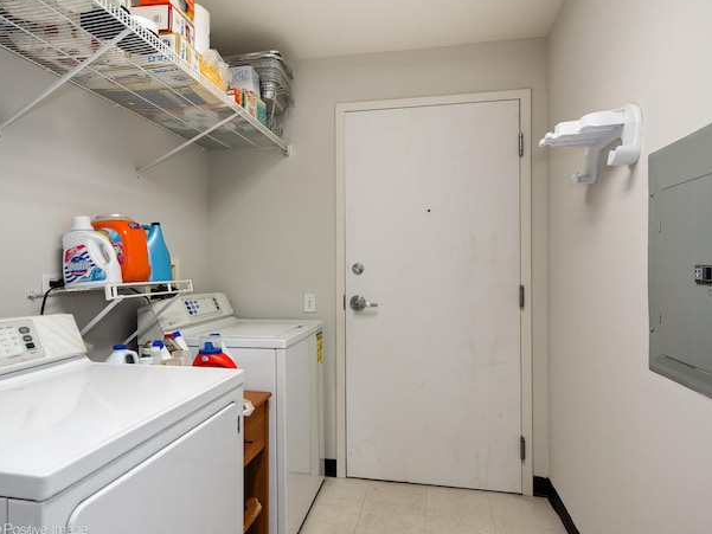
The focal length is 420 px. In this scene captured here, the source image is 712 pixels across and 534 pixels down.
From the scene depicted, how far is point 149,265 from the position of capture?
5.39 ft

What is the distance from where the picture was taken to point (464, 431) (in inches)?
91.8

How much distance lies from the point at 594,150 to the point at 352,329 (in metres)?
1.50

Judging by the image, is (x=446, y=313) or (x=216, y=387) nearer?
(x=216, y=387)

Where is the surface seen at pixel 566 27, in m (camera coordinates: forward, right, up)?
(1.95, 0.97, 1.10)

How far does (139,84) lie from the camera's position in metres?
1.57

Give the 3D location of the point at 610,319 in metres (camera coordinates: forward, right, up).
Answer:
(1.49, 0.90, -0.18)

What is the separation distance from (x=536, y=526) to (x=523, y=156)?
185 centimetres

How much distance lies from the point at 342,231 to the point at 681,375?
5.70ft

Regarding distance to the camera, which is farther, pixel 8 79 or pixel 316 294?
pixel 316 294

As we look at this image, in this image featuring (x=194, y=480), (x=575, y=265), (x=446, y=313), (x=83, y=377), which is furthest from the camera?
(x=446, y=313)

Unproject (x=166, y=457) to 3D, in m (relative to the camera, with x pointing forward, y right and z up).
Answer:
(0.90, -0.40, -0.41)

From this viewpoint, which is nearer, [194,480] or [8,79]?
[194,480]

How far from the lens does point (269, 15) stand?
2107 mm

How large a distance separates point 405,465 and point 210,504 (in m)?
1.55

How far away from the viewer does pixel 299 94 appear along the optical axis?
254 cm

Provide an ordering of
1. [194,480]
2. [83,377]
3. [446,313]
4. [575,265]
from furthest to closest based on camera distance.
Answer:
[446,313], [575,265], [83,377], [194,480]

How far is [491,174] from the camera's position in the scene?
2.32 meters

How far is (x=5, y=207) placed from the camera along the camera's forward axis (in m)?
1.35

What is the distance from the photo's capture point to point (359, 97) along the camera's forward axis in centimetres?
248

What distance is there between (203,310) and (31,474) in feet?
5.17

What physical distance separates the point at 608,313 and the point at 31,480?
165 cm

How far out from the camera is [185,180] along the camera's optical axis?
2.39m
